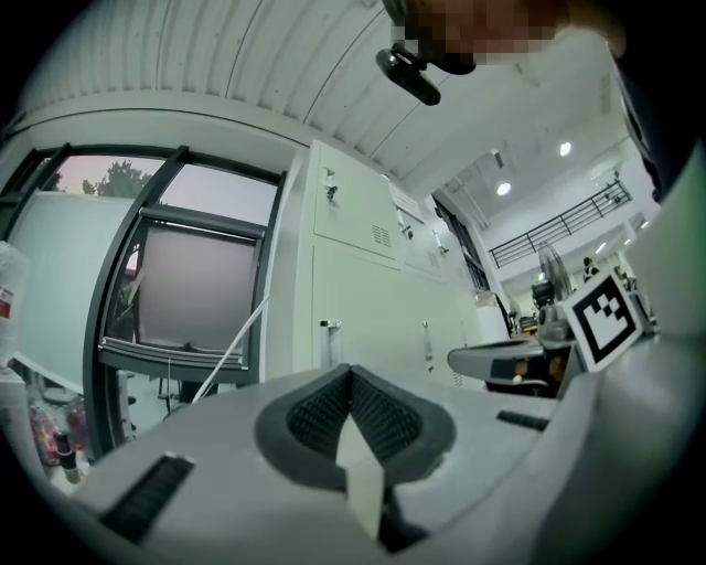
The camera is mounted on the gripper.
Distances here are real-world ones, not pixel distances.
Q: What distance is there between the spot at (x=364, y=130) and the spot at (x=446, y=201)?
A: Approximately 4.11 metres.
Q: What's the z-distance of the spot at (x=360, y=190) from the camera?
A: The camera is 0.50 metres from the spot at (x=360, y=190).
Q: Can you measure the spot at (x=256, y=203) to the spot at (x=360, y=190)?
A: That's roughly 1.05 metres.
